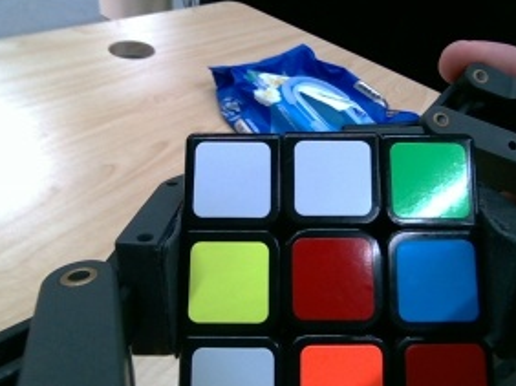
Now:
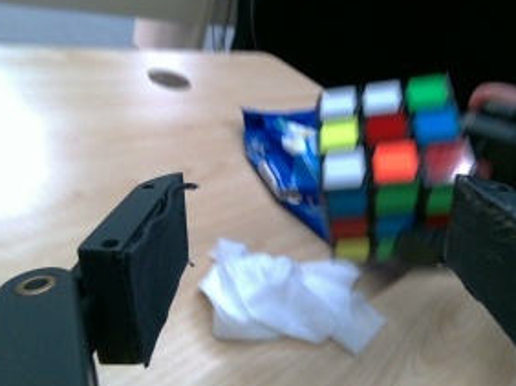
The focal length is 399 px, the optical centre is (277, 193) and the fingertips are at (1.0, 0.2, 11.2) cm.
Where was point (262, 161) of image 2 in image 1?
[238, 118]
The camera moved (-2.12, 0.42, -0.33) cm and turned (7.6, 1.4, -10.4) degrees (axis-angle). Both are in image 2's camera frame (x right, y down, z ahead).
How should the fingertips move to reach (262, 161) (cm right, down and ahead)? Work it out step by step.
Same point in image 1: (238, 118)
Lens distortion: small
With the camera's turn undone = (238, 118) rotated by (-7.6, -1.4, 10.4) degrees = (238, 165)
Parallax in x = 238 - 262 = -24 px
Pixels from centre = 238 - 277 = -39 px
Depth = (focal length × move right - pixels from centre × move ahead) / parallax = (399 × (-2.12) - (-39) × (-0.33)) / (-24) = (-845.88 - 12.87) / (-24) = -858.75 / (-24) = 35.8 cm
Right of the camera = (x - centre x) × depth / focal length = (262 - 277) × 35.8 / 399 = -1.3 cm
Down from the camera = (y - centre y) × depth / focal length = (161 - 193) × 35.8 / 399 = -2.9 cm
Offset = (right, down, depth) - fingertips = (-1.3, -2.9, 35.8) - (1.0, 0.2, 11.2) = (-2.3, -3.1, 24.6) cm
Would the fingertips close on that exact spot? no
